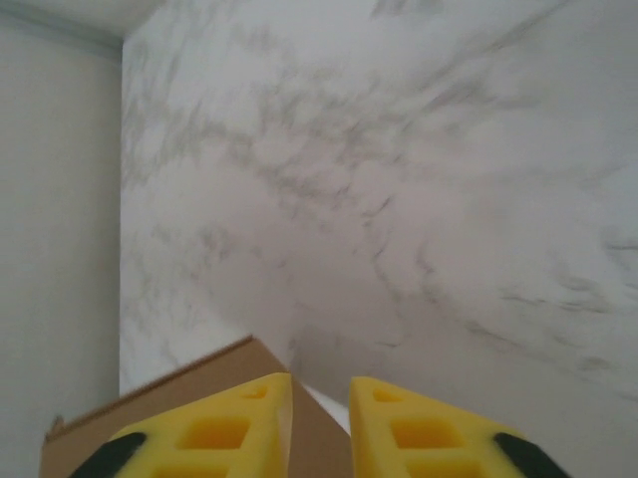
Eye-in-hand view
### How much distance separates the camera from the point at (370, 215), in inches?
11.2 inches

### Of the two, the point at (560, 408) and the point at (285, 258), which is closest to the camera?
The point at (560, 408)

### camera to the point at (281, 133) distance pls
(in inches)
14.0 inches

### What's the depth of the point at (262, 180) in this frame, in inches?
14.8 inches

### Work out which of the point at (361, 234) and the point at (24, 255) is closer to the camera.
The point at (361, 234)

